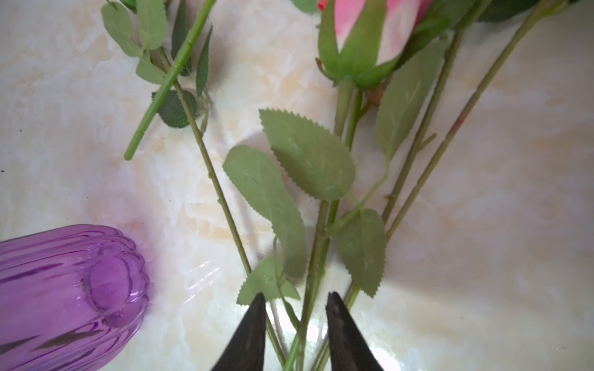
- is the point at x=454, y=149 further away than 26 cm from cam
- No.
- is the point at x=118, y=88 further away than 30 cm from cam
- No.
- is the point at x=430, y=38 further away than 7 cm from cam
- Yes.
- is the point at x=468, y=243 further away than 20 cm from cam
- No.
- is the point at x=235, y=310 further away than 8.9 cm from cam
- Yes.
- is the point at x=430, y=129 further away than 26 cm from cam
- No.
